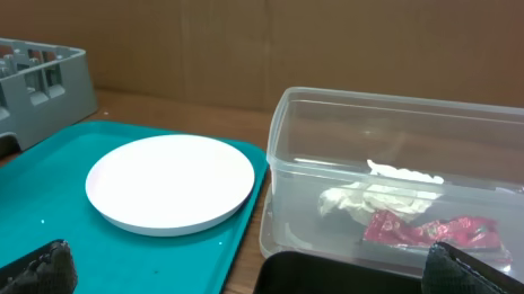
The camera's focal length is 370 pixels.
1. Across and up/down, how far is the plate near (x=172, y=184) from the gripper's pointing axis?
9.0 centimeters to the left, then 16.7 centimeters down
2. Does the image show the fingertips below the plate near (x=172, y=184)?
yes
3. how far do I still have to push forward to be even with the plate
28.9 centimeters
